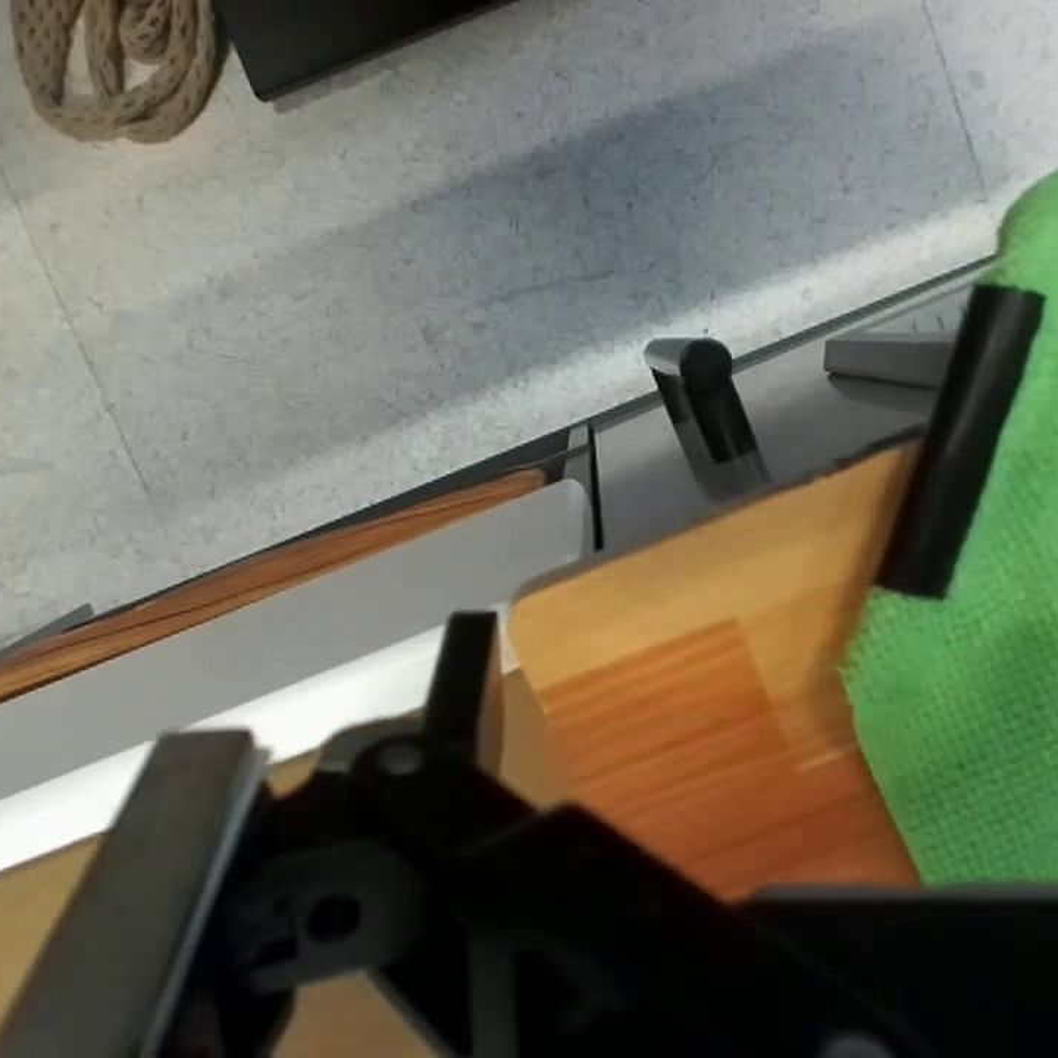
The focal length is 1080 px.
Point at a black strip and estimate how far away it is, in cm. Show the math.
Position in the image: (1002, 310)
Edge pixels: (910, 594), (1011, 289)
Size in the image = √((1011 − 910)² + (594 − 289)²) = 321 px
Physical size ≈ 4.7 cm
Distance = focal length × physical size ÷ size in the image = 1080 × 4.7 ÷ 321 = 15.8 cm
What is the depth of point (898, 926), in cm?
8.9
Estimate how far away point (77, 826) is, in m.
0.206
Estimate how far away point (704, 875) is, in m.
0.190
